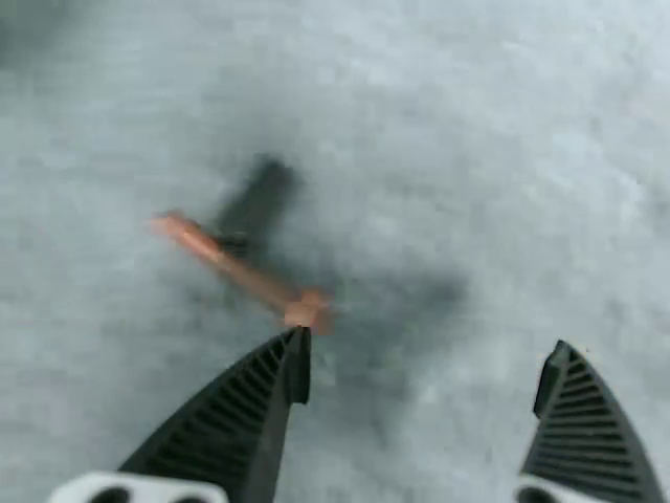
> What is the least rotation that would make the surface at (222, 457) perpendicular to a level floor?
Approximately 39 degrees
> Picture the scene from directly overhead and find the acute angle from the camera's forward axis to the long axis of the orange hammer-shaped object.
Approximately 55 degrees
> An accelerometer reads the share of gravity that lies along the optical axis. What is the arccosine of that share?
Approximately 24 degrees
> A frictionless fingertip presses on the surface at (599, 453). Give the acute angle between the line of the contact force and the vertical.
Approximately 49 degrees
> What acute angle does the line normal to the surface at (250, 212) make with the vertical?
Approximately 5 degrees
